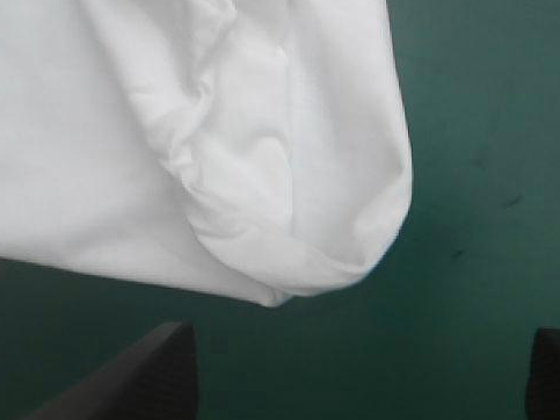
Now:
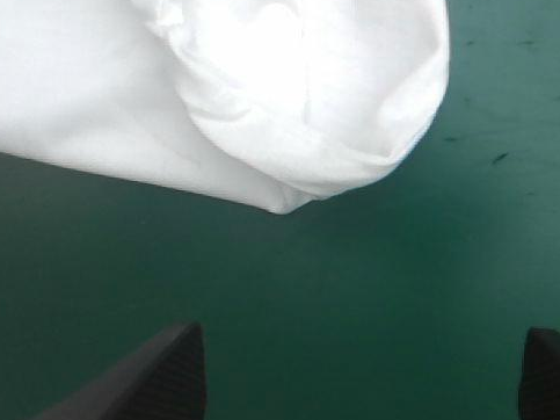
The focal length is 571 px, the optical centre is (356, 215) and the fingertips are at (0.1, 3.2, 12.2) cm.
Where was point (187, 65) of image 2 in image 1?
[195, 198]
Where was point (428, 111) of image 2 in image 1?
[395, 224]
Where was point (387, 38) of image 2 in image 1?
[361, 163]
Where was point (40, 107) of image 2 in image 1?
[62, 224]
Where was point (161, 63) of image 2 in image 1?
[169, 187]
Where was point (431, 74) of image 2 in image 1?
[397, 193]
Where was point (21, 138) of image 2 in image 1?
[44, 250]
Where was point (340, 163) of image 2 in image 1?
[322, 271]
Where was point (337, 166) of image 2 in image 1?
[320, 274]
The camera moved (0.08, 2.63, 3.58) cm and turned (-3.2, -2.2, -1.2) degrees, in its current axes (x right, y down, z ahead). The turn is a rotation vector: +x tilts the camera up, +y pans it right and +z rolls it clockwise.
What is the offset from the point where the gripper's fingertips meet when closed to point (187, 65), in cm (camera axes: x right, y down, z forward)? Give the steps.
In image 1: (195, 198)
Lens distortion: small
Corrected for the turn = (195, 198) rotated by (3.2, 2.2, 1.2) degrees = (219, 163)
Parallax in y = 163 − 65 = 98 px
Pixels from centre = 163 − 215 = -52 px
Depth = (focal length × move down − pixels from centre × move ahead) ÷ parallax = (571 × 2.63 − (-52) × 3.58) ÷ 98 = (1501.73 − (-186.16)) ÷ 98 = 1687.89 ÷ 98 = 17.2 cm
Right of the camera = (x − centre x) × depth ÷ focal length = (187 − 356) × 17.2 ÷ 571 = -5.1 cm
Down from the camera = (y − centre y) × depth ÷ focal length = (65 − 215) × 17.2 ÷ 571 = -4.5 cm
From the fingertips = (right, down, depth) − fingertips = (-5.1, -4.5, 17.2) − (0.1, 3.2, 12.2) = (-5.2, -7.7, 5.0) cm
Would the fingertips close on that exact spot? no
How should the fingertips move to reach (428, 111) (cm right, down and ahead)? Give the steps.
In image 1: (395, 224)
Lens distortion: small
Corrected for the turn = (395, 224) rotated by (3.2, 2.2, 1.2) degrees = (417, 193)
Parallax in y = 193 − 111 = 82 px
Pixels from centre = 193 − 215 = -22 px
Depth = (focal length × move down − pixels from centre × move ahead) ÷ parallax = (571 × 2.63 − (-22) × 3.58) ÷ 82 = (1501.73 − (-78.76)) ÷ 82 = 1580.49 ÷ 82 = 19.3 cm
Right of the camera = (x − centre x) × depth ÷ focal length = (428 − 356) × 19.3 ÷ 571 = 2.4 cm
Down from the camera = (y − centre y) × depth ÷ focal length = (111 − 215) × 19.3 ÷ 571 = -3.5 cm
From the fingertips = (right, down, depth) − fingertips = (2.4, -3.5, 19.3) − (0.1, 3.2, 12.2) = (2.3, -6.7, 7.1) cm
Would the fingertips close on that exact spot? no
